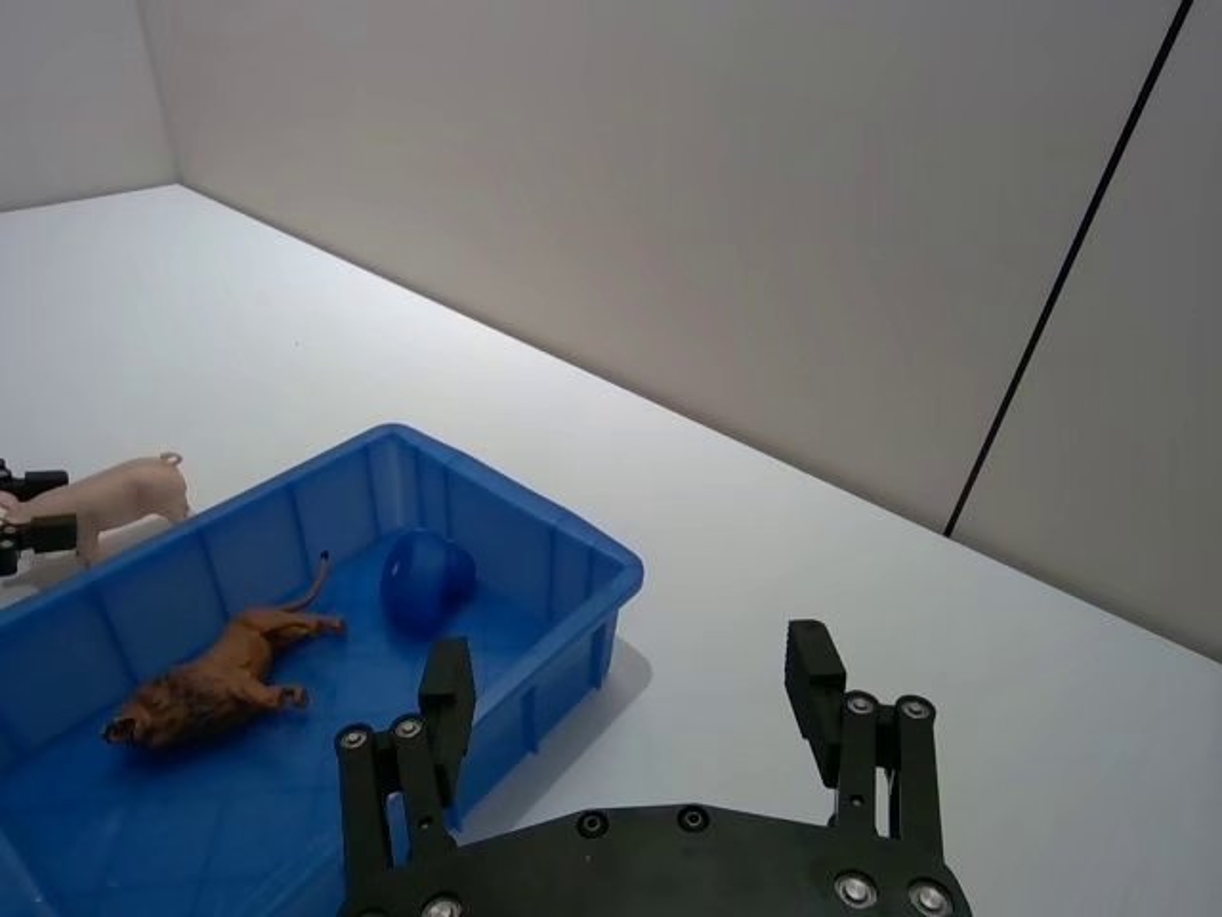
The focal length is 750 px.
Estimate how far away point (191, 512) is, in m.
0.446
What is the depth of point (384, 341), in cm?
63.5
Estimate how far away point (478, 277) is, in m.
0.670
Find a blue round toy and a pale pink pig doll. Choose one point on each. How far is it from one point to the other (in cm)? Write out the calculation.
Blue round toy: at (430, 572), depth ≈ 37.8 cm
Pale pink pig doll: at (138, 488), depth ≈ 39.4 cm
Gap in the image plane ≈ 16.4 cm
Depth gap = 39.4 - 37.8 = 1.6 cm
Straight-line distance = √(gap in the image plane² + depth gap²) = √(16.4² + 1.6²) = 16.5 cm
